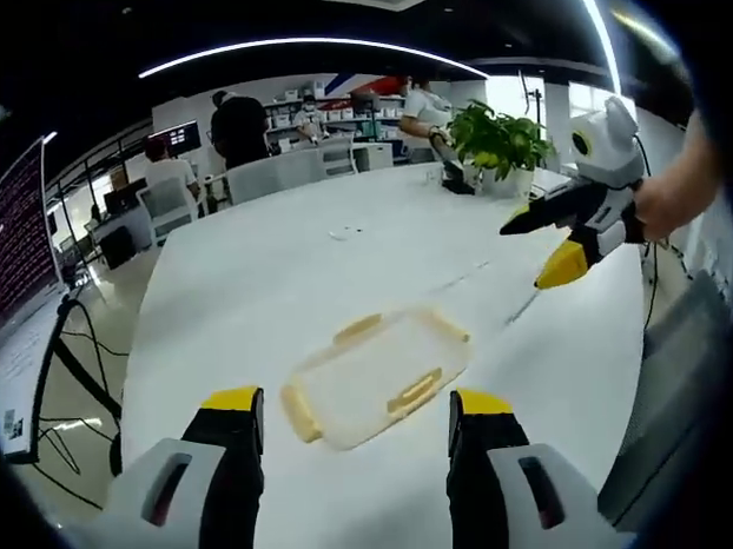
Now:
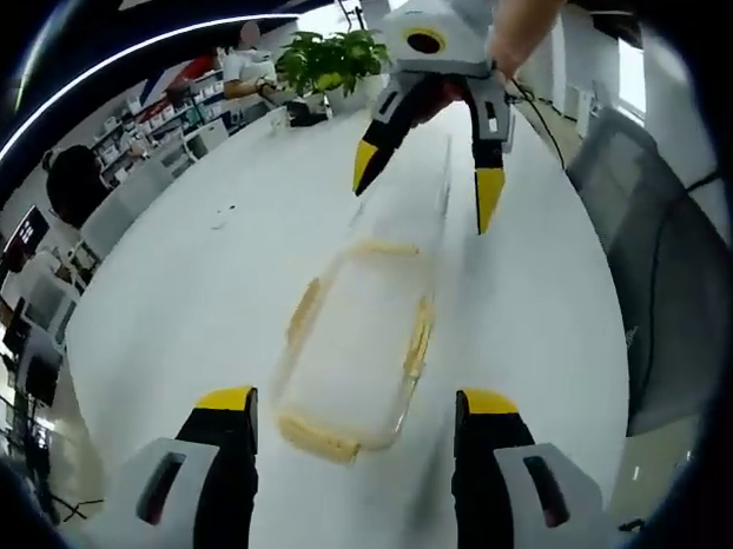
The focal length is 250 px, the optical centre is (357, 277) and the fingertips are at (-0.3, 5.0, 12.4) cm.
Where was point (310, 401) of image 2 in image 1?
[316, 388]
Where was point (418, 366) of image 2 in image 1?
[403, 413]
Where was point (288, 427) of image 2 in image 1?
[288, 394]
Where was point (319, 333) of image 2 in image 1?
[358, 353]
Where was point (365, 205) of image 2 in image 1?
[455, 284]
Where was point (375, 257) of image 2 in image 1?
[432, 325]
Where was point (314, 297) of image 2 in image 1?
[371, 325]
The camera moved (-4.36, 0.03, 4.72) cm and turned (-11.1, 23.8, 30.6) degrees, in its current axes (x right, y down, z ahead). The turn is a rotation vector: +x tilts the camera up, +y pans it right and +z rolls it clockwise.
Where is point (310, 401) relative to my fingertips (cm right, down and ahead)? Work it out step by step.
In image 1: (316, 388)
Lens distortion: too large to triangulate
Depth by eye: about 17.9 cm
Right of the camera: about -3.7 cm
Down from the camera: about 9.9 cm
From the fingertips = (right, down, depth) - fingertips = (-3.7, 9.9, 17.9) - (-0.3, 5.0, 12.4) = (-3.4, 4.9, 5.5) cm
Between the fingers? no
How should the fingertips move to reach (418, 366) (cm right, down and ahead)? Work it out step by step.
In image 1: (403, 413)
Lens distortion: too large to triangulate
Depth by eye: about 17.2 cm
Right of the camera: about 4.5 cm
Down from the camera: about 6.6 cm
From the fingertips = (right, down, depth) - fingertips = (4.5, 6.6, 17.2) - (-0.3, 5.0, 12.4) = (4.8, 1.6, 4.8) cm
Between the fingers? no
